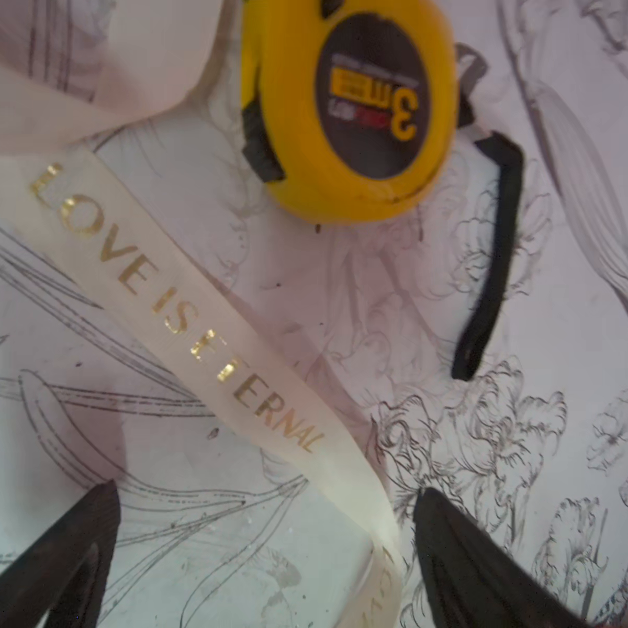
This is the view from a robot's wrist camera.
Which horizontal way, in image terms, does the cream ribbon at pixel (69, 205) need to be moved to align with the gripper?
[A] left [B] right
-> B
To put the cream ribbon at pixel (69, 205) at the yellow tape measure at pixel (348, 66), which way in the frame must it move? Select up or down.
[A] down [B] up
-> B
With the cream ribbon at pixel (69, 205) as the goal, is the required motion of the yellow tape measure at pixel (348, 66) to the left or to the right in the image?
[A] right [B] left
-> B
